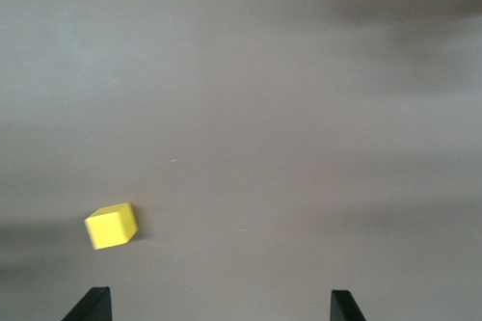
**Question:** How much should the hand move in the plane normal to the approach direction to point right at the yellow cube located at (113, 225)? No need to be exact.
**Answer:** Left: 18 cm and down: 7 cm.

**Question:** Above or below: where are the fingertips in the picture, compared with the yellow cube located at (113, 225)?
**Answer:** Below.

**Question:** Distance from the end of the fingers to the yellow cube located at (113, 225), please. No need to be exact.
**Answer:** 41 cm.

